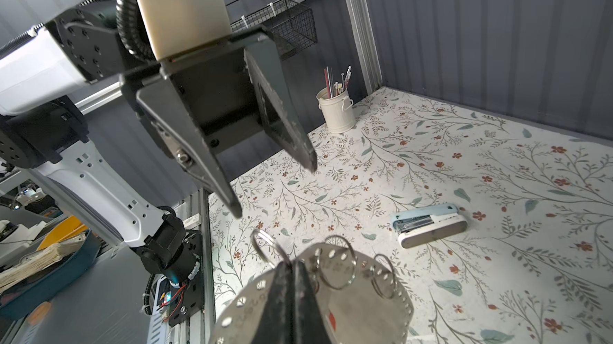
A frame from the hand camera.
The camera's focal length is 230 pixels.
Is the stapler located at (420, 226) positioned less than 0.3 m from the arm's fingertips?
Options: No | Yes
No
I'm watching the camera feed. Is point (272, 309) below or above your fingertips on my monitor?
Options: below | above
below
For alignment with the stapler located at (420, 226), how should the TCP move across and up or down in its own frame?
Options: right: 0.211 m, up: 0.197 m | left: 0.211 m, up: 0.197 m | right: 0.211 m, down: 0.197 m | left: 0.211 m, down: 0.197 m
right: 0.211 m, down: 0.197 m
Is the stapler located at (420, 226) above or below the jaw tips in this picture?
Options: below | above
above
